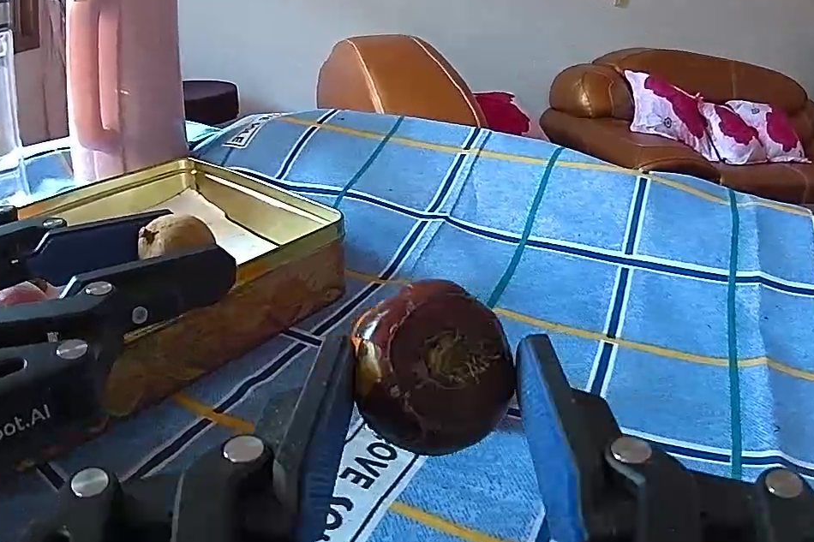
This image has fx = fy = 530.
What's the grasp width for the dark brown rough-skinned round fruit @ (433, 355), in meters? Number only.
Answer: 0.037
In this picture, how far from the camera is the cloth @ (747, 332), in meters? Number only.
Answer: 0.283
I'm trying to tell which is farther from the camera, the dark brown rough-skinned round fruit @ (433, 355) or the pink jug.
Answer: pink jug
